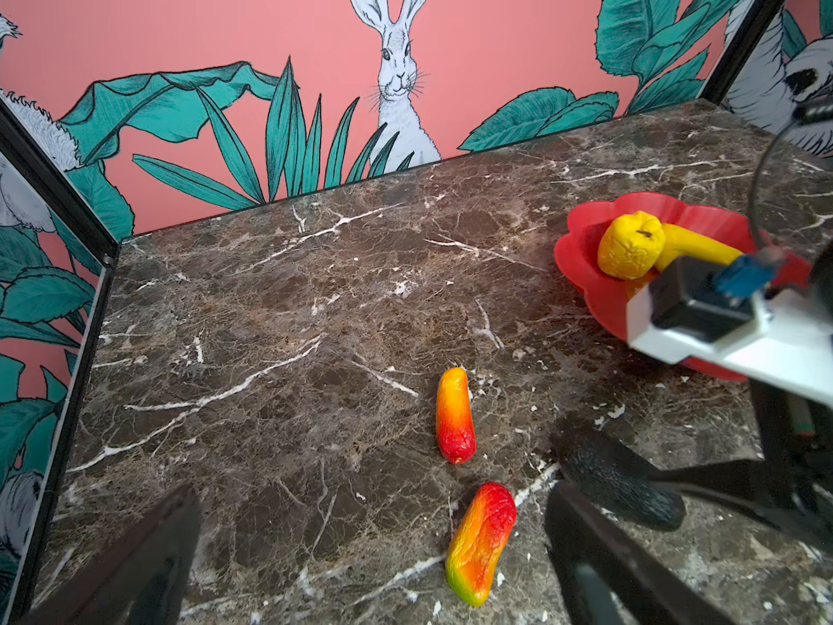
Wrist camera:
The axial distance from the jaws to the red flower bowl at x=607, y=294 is thirty-two centimetres.
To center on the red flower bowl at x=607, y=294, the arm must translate right.
